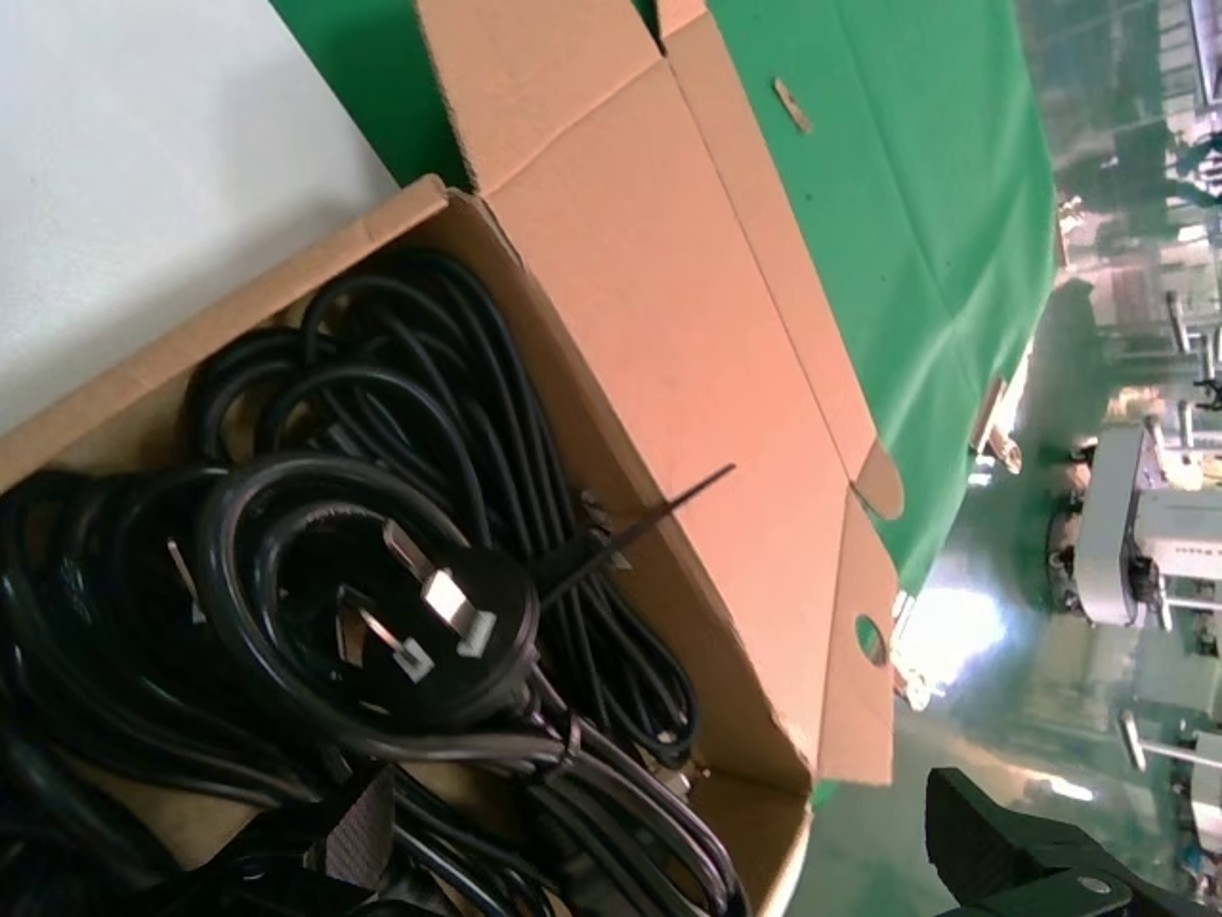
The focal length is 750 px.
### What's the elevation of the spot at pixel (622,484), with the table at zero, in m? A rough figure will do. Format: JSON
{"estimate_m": 0.05}

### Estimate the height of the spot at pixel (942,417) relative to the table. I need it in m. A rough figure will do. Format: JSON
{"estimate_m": 0.00}

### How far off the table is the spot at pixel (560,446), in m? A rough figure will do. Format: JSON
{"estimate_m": 0.04}

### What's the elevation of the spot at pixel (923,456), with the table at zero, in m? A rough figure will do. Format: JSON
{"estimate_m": 0.00}

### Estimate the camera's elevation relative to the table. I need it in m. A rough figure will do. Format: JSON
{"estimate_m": 0.21}

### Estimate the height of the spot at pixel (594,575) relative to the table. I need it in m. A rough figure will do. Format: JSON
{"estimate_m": 0.04}

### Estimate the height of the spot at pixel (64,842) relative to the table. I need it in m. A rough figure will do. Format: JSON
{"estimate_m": 0.04}

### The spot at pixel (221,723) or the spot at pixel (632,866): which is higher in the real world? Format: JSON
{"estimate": "spot at pixel (632,866)"}

